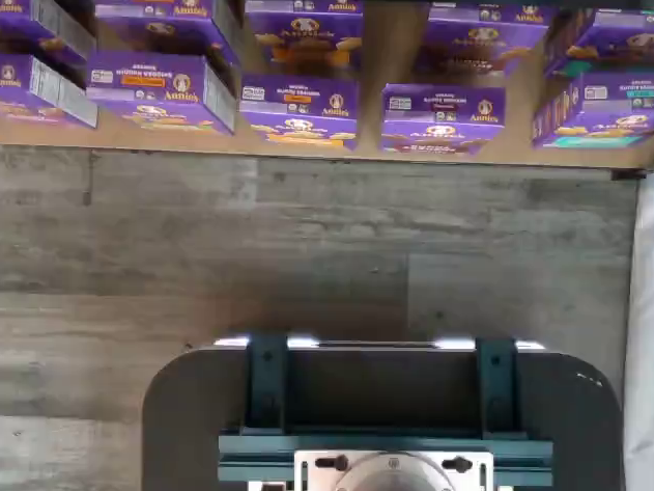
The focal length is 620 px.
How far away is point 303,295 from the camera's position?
0.99m

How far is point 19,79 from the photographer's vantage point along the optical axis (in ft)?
2.39

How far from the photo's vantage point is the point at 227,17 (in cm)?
81.7

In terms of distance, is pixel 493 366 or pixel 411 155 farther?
pixel 411 155

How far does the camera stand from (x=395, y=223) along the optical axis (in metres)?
0.99

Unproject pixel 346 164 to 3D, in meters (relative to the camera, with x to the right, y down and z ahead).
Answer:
(0.031, -0.128, 0.992)

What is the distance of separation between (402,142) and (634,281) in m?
0.43

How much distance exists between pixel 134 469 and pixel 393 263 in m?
0.53

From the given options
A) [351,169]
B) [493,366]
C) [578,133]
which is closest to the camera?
[493,366]

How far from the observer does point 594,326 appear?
97.5cm

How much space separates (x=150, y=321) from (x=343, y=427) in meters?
0.48

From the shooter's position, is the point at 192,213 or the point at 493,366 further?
the point at 192,213

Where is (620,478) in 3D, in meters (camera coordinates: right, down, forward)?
(0.305, 0.241, 0.646)

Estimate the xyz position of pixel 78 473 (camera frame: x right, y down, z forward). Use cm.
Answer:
(-39.7, 36.4, 100.5)

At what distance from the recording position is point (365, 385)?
0.67 m

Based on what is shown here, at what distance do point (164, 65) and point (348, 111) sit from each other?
21.8 cm

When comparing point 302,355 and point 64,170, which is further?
point 64,170

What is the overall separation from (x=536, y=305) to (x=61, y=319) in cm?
75.5

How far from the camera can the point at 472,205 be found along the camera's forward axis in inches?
38.75

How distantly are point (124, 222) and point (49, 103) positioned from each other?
0.866 ft

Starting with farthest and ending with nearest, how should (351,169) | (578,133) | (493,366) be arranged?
(351,169), (578,133), (493,366)

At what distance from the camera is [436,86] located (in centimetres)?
72.0

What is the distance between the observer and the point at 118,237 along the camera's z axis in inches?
39.67
